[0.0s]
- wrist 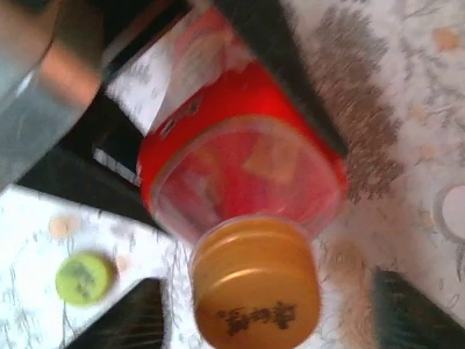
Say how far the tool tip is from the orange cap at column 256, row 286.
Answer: 0.4 centimetres
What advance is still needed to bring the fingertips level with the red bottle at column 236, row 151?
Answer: 3.9 centimetres
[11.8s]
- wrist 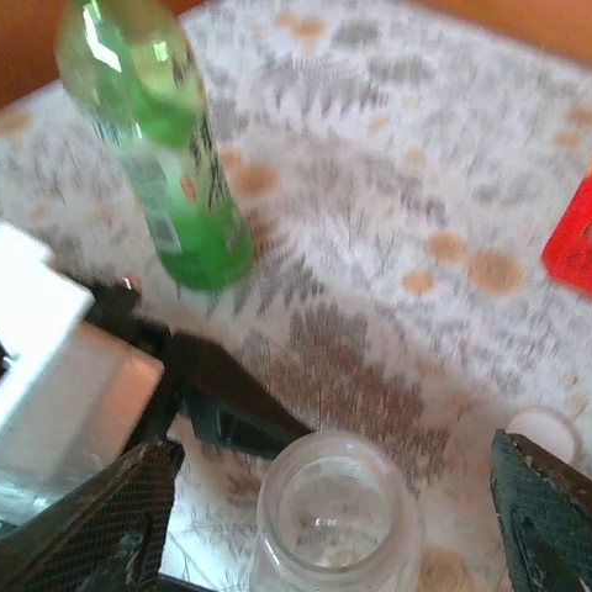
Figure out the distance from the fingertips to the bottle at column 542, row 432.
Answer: 22.9 centimetres
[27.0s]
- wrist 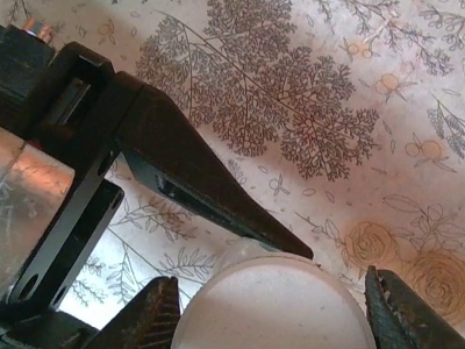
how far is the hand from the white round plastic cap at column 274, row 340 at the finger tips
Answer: 1.5 centimetres
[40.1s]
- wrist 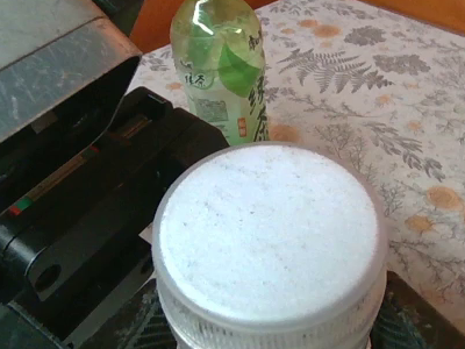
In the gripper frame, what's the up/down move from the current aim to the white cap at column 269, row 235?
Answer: up 2.7 centimetres
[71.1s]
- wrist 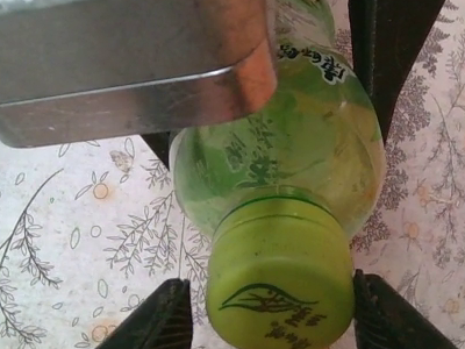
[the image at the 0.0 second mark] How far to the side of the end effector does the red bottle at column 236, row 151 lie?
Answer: left 0.9 centimetres
